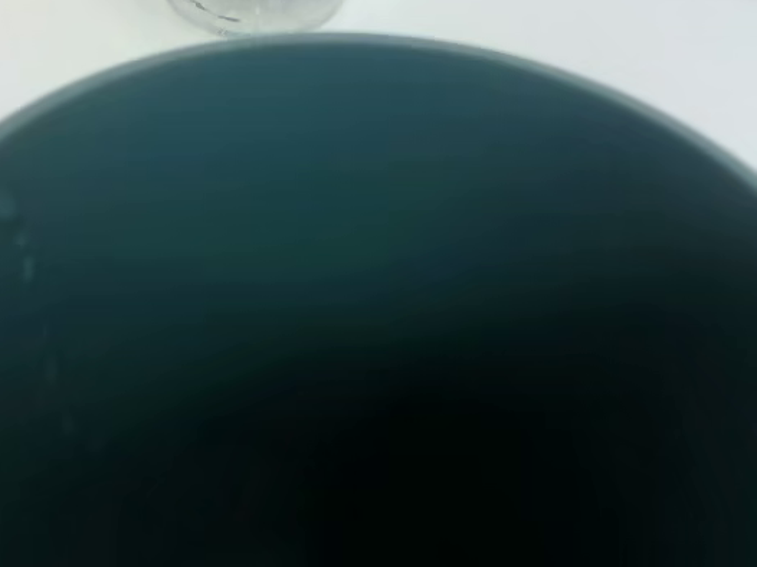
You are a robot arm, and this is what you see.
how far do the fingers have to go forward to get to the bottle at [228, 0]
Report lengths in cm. 20.7
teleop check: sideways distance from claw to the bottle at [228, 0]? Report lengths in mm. 20 left
